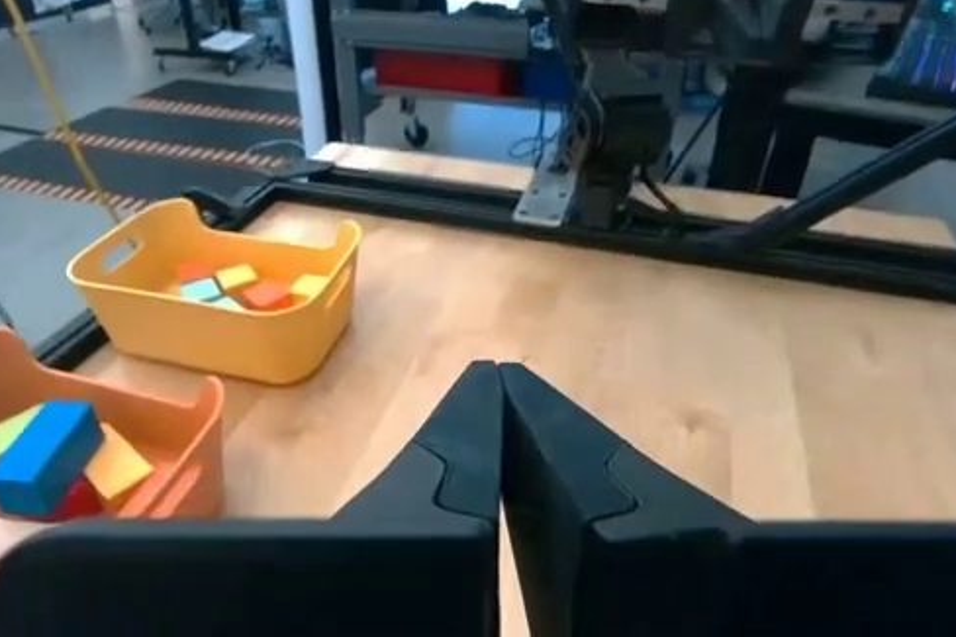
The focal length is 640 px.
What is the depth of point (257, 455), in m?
0.426
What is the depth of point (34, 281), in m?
2.297
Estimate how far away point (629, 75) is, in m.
0.567
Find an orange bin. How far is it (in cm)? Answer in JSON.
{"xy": [267, 345], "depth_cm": 44.6}
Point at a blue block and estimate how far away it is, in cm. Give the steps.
Position in the image: (32, 473)
Edges: (21, 436), (73, 481)
Size in pixels = √((73 − 21)² + (481 − 436)²) = 69 px
Physical size ≈ 3.8 cm
Depth = focal length × physical size ÷ size in pixels = 640 × 3.8 ÷ 69 = 35.2 cm
